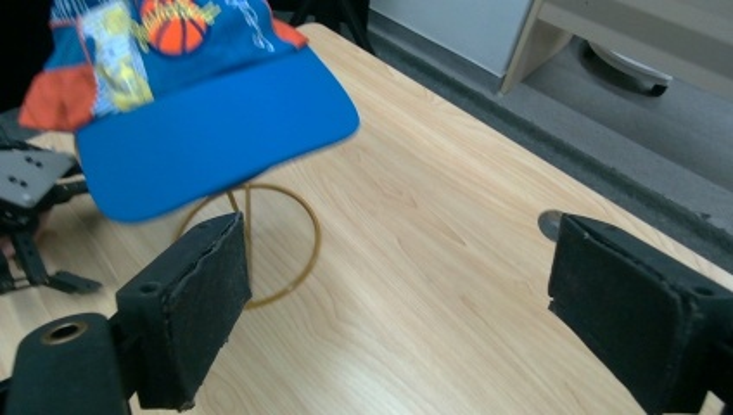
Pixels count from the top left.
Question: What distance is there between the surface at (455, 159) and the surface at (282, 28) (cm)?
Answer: I get 31.7 centimetres.

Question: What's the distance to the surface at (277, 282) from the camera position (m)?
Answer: 0.382 metres.

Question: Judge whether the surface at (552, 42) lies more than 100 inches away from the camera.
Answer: no

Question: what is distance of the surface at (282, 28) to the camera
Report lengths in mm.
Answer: 237 millimetres or so.

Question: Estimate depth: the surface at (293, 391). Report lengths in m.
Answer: That's 0.323 metres.

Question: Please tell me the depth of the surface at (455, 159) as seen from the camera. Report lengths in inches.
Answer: Close to 19.6 inches.

